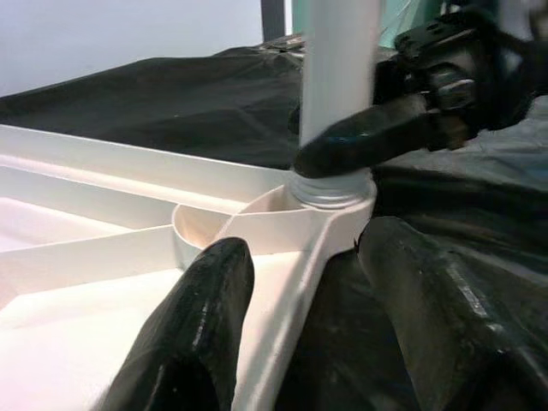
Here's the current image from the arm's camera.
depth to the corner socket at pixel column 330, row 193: 18 cm.
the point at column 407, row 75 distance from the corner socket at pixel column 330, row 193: 7 cm.
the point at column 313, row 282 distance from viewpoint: 17 cm.
